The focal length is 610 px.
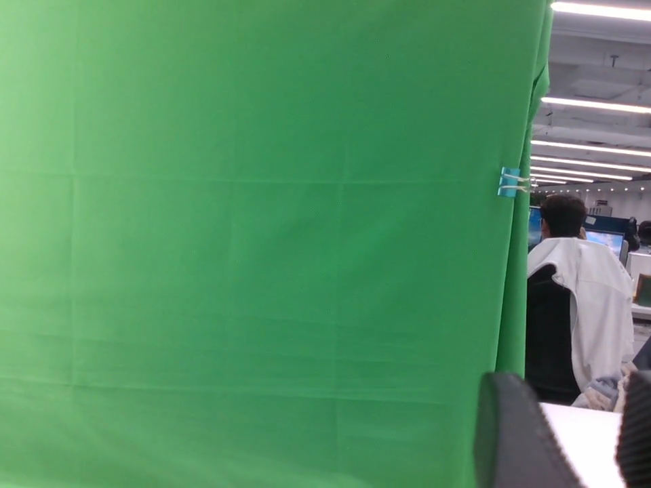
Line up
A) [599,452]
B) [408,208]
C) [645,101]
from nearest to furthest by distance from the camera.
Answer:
[408,208] → [599,452] → [645,101]

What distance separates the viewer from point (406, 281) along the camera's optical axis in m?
0.72

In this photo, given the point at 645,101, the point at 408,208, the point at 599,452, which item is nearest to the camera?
the point at 408,208

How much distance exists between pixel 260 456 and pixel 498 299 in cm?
35.0

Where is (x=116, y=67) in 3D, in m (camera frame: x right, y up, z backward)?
(-0.245, 0.208, -0.745)

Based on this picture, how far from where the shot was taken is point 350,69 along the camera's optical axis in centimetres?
70.4

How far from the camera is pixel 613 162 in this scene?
546.1 centimetres

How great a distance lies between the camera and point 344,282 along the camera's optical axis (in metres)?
0.73

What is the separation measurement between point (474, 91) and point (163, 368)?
1.628 feet

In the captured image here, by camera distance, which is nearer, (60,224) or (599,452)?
(60,224)

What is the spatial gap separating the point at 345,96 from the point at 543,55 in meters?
0.23

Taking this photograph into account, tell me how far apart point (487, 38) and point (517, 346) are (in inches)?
14.06

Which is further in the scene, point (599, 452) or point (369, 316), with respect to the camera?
point (599, 452)

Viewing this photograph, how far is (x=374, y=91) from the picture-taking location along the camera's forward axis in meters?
0.70

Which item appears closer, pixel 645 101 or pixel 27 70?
pixel 27 70

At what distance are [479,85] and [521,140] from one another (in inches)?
3.07

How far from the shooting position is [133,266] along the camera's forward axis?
0.76 metres

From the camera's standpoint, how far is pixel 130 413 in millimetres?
777

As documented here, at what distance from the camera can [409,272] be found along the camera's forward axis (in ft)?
2.35

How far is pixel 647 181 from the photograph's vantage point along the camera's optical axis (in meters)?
5.41

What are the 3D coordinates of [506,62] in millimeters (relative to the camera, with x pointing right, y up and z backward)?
(201, 201, -680)

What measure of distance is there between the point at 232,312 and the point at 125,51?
0.33 m

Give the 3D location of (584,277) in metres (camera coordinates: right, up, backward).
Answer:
(0.868, -0.113, -2.032)
